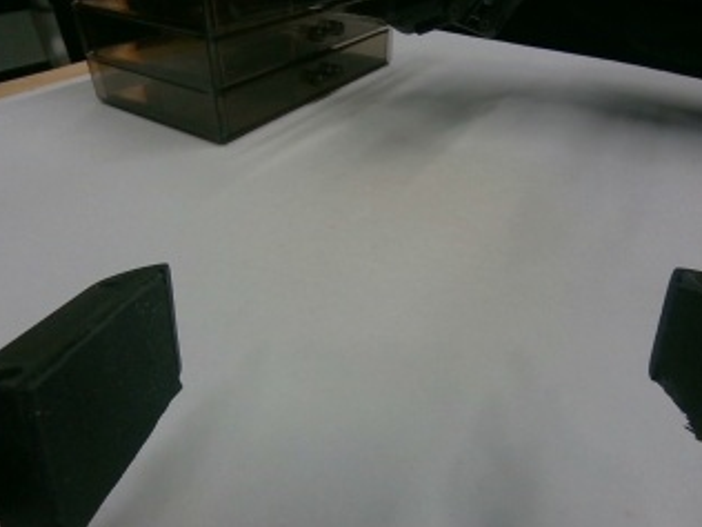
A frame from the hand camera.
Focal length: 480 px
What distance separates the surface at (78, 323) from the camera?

0.068 meters

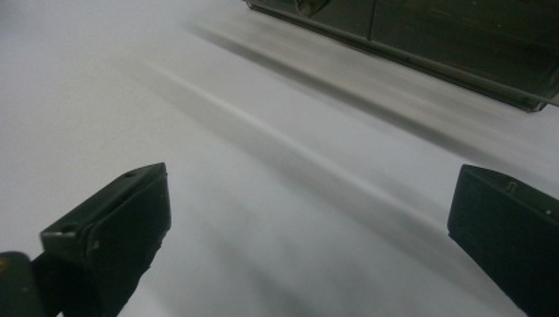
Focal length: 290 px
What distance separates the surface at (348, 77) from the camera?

0.200 meters

